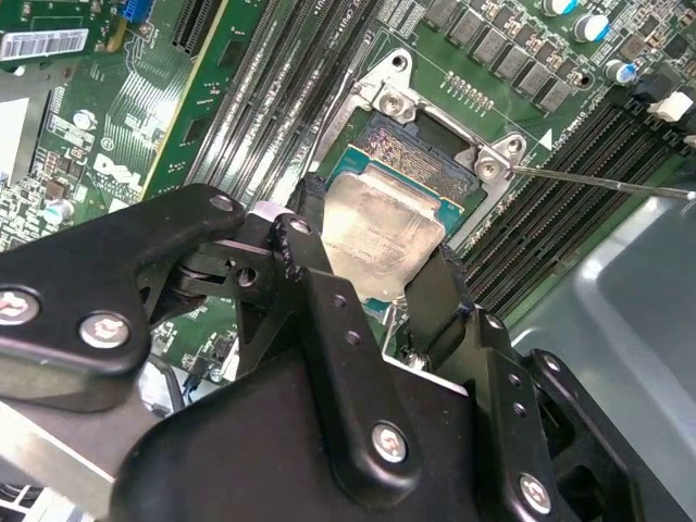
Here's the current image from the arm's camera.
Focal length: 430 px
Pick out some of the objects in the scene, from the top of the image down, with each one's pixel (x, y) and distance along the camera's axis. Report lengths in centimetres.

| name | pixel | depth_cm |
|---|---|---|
| silver cylindrical capacitor | [588, 27] | 14.1 |
| silver cylindrical capacitor | [620, 72] | 14.8 |
| metal CPU socket bracket | [386, 88] | 15.6 |
| green computer motherboard | [235, 96] | 16.0 |
| white plastic connector | [671, 109] | 14.4 |
| silver cylindrical capacitor | [85, 120] | 16.7 |
| silver cylindrical capacitor | [57, 212] | 18.2 |

